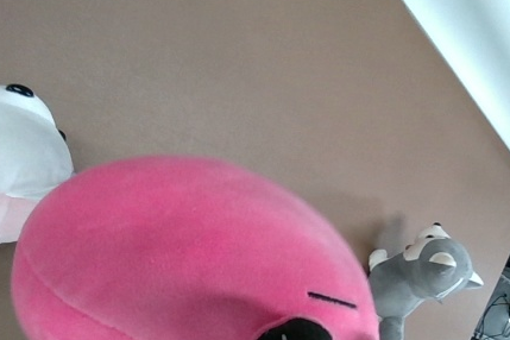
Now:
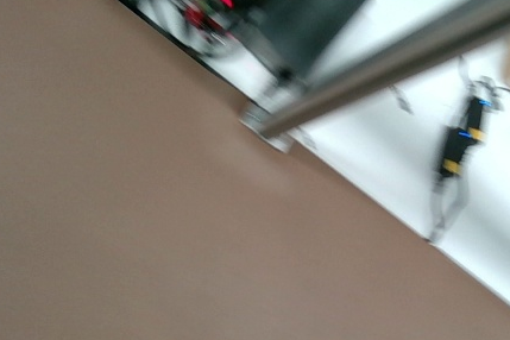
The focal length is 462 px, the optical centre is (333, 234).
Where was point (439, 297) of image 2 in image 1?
[384, 58]
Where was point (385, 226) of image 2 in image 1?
out of view
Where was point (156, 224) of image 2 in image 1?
out of view
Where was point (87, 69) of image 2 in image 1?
out of view
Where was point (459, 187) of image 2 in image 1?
out of view
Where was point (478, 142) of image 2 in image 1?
out of view
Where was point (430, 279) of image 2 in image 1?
[377, 29]
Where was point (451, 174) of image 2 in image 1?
out of view
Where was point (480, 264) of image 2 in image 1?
[442, 26]
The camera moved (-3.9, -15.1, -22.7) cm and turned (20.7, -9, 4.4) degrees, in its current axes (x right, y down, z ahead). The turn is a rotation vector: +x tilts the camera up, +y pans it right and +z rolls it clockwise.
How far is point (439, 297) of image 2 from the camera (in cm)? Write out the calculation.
Same point in image 1: (384, 58)
Lens distortion: small
Without the rotation = (384, 58) rotated by (-20.7, 9, -4.4) degrees = (447, 225)
Parallax in y = 225 - 297 = -72 px
Pixels from centre = 225 - 234 = -9 px
Depth = (focal length × move down - pixels from centre × move ahead) / parallax = (462 × (-15.1) - (-9) × (-22.7)) / (-72) = (-6976.2 - 204.3) / (-72) = -7180.5 / (-72) = 99.7 cm
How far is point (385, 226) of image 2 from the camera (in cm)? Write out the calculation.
Same point in image 1: out of view, so can't triangulate
Depth ≈ 90.8 cm
